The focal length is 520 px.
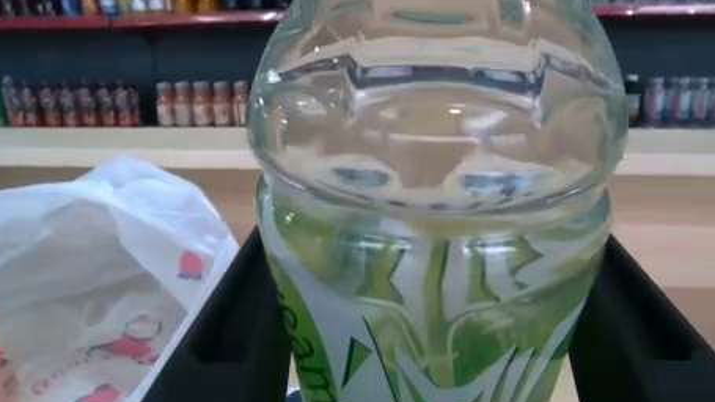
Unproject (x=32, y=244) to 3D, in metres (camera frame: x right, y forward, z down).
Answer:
(-0.304, 0.502, 0.041)

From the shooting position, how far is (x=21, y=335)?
1.716 feet

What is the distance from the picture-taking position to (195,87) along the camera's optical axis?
200.5 centimetres

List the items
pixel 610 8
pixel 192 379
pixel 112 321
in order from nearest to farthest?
pixel 192 379 < pixel 112 321 < pixel 610 8

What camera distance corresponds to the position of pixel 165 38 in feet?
6.897

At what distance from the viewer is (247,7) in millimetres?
1908

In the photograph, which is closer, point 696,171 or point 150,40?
point 696,171

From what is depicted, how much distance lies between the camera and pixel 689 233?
1.777 feet

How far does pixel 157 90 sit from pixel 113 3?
312 mm

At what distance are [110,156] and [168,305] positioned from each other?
0.167m

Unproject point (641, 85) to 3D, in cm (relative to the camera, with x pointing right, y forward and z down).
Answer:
(98.8, 175.8, -40.2)

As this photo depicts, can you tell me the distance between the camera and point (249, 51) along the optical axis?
209.8 centimetres

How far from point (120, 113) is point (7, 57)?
20.13 inches

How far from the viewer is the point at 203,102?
2.020 metres

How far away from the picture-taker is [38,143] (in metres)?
0.586

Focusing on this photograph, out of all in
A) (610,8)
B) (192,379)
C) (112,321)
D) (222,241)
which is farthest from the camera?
(610,8)

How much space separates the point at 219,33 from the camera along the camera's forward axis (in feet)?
6.823

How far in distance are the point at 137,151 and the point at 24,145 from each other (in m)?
0.135

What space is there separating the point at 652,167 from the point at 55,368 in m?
0.570

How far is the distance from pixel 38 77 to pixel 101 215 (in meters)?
1.992

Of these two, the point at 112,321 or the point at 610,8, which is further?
the point at 610,8

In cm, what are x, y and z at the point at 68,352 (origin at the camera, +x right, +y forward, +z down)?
(-27.2, 49.9, 14.4)
